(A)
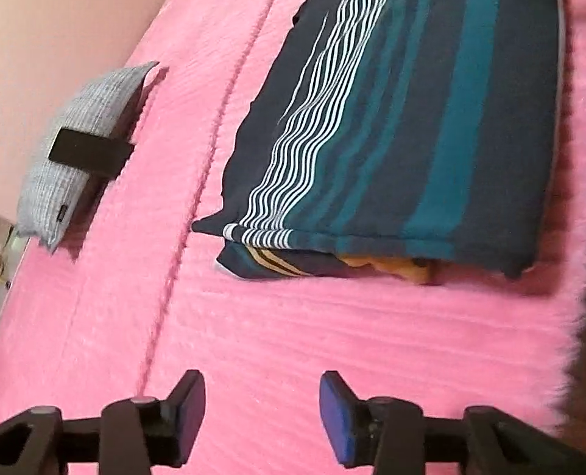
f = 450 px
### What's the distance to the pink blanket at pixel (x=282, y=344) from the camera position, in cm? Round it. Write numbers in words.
thirty centimetres

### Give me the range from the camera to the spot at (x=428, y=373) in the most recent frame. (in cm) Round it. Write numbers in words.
twenty-two centimetres

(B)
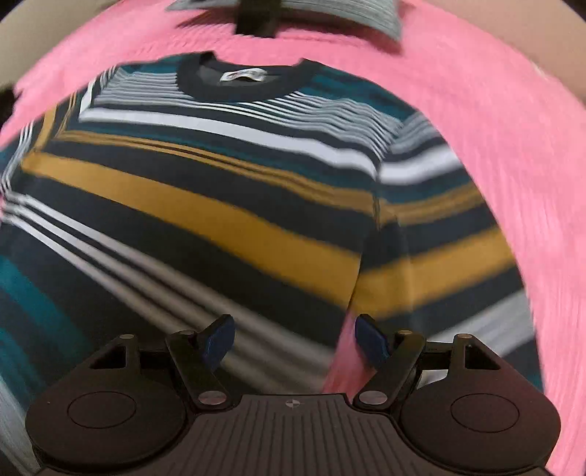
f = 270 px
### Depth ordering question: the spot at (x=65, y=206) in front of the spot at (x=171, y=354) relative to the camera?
no

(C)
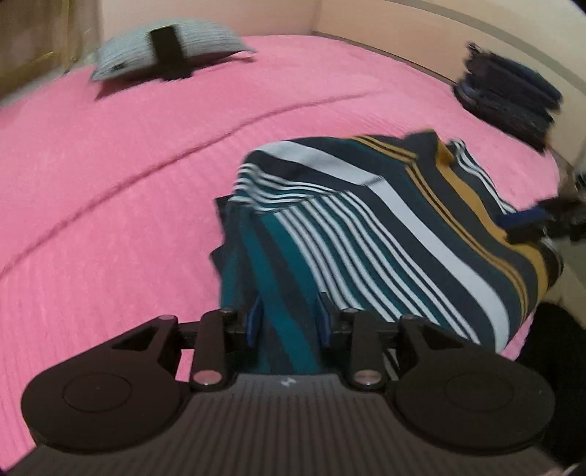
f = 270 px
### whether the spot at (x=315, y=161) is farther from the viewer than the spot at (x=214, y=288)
yes

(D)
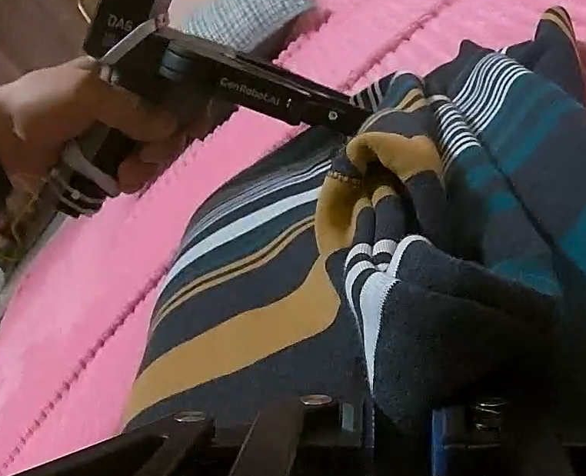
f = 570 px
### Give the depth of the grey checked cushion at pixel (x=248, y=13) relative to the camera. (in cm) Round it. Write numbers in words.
ninety centimetres

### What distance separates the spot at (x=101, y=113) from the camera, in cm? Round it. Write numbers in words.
thirty-five centimetres

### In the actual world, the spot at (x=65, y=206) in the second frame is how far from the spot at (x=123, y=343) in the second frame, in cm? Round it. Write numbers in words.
twenty-two centimetres

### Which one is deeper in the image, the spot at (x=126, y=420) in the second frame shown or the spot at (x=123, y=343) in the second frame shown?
the spot at (x=123, y=343) in the second frame shown

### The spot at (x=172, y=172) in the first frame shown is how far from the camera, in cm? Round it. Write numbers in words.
sixty-two centimetres

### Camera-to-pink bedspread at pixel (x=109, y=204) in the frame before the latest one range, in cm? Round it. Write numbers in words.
twenty-four centimetres

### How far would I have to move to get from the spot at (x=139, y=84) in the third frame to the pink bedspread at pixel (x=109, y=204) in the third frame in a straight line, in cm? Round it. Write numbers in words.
forty-six centimetres

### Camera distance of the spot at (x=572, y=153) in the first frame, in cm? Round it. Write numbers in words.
twenty-one centimetres

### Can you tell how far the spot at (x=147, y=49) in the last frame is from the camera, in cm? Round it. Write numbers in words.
thirty-three centimetres

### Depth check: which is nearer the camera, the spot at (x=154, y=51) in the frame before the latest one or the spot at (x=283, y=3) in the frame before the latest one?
the spot at (x=154, y=51) in the frame before the latest one

